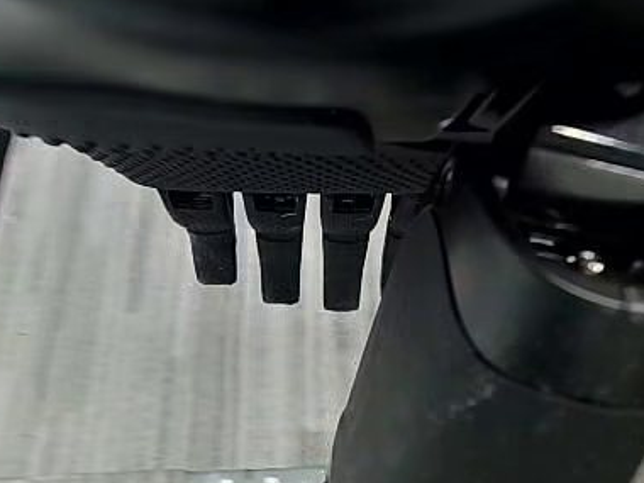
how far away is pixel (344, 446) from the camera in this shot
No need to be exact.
~8 cm.
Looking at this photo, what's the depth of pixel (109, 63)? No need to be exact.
~6 cm.
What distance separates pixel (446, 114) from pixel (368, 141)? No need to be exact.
~1 cm.
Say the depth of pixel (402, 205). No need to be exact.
~9 cm.
